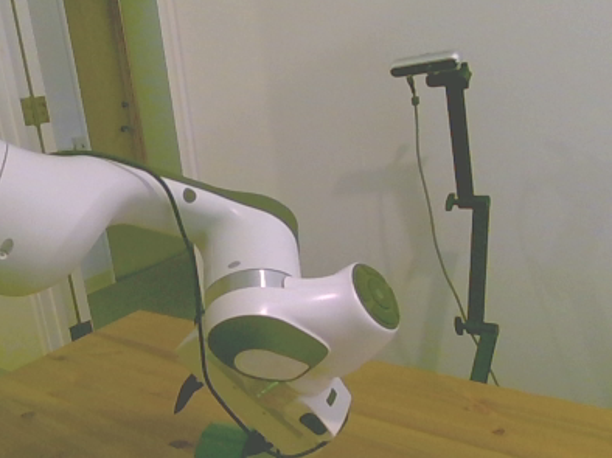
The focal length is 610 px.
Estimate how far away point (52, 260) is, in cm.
42.8
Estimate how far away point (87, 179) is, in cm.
46.8
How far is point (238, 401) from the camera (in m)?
0.702
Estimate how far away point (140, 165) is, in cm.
54.3
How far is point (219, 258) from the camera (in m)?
0.571
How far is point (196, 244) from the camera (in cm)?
61.4
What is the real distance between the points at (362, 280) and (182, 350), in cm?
24.7
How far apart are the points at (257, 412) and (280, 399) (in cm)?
7.5
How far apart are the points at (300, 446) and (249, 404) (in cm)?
7.4
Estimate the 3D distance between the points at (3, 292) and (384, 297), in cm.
32.8
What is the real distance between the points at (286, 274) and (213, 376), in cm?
20.2
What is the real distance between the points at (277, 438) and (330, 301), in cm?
24.1
